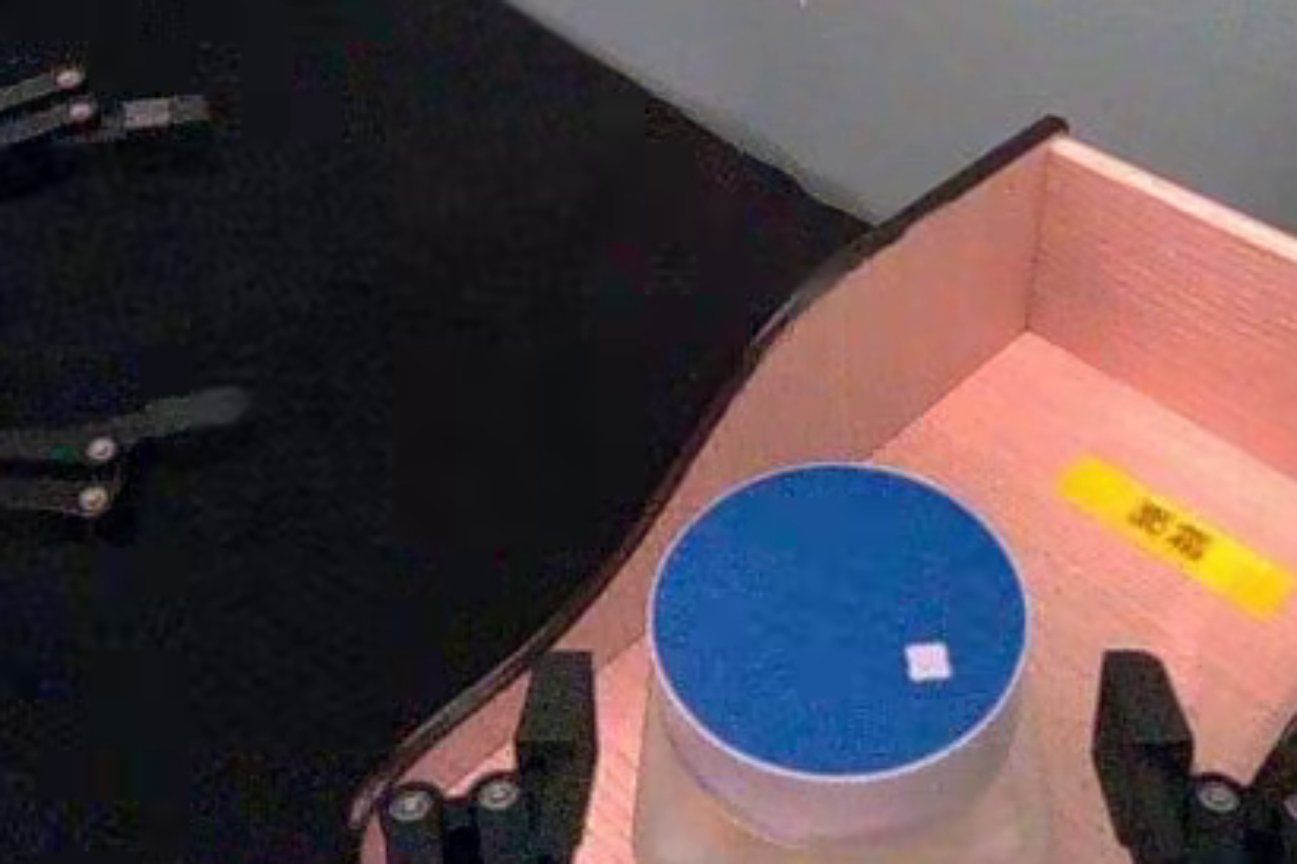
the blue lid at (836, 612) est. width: 49 mm
